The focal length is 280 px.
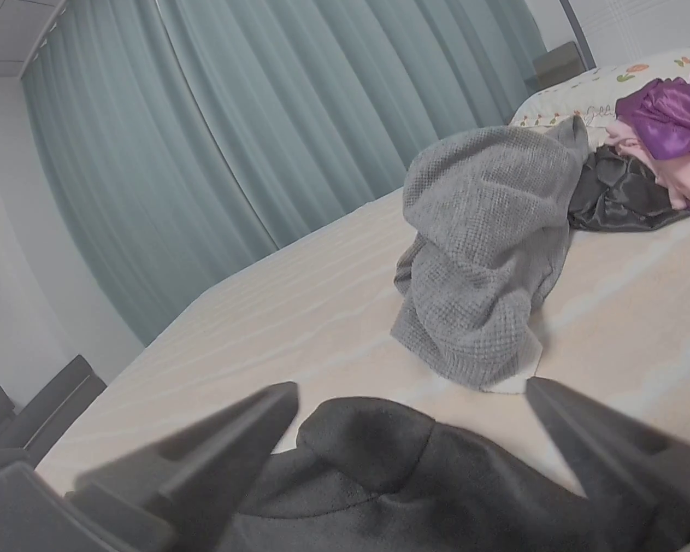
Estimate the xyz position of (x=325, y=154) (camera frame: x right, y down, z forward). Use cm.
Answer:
(-10.5, -56.9, 128.5)

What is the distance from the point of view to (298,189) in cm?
137.9

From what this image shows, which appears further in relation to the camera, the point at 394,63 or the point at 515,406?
the point at 394,63

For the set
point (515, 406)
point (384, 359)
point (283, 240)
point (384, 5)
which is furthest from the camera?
point (283, 240)

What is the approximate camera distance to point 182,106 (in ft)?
4.224

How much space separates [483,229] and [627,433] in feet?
0.437

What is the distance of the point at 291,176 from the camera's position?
135.9 cm

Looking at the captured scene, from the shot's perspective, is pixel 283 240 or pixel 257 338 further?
pixel 283 240

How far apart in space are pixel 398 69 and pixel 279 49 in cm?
58.0

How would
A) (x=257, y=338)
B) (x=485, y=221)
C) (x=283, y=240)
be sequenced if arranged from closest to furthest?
(x=485, y=221), (x=257, y=338), (x=283, y=240)

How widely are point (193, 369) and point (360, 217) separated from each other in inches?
23.28

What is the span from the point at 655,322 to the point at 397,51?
1388 millimetres

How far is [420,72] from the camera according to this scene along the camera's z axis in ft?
3.440

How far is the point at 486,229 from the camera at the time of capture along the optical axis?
0.513 ft

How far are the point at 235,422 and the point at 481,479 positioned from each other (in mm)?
86

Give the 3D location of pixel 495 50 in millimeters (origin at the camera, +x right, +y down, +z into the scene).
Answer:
(673, -1071, 960)

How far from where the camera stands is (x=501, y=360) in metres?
0.125

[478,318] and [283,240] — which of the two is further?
[283,240]

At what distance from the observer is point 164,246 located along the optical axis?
5.543 feet

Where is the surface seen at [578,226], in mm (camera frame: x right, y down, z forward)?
(214, -42, 202)

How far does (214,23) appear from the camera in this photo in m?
1.068

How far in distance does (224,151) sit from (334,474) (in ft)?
5.137

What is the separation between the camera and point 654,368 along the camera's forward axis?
0.085 metres
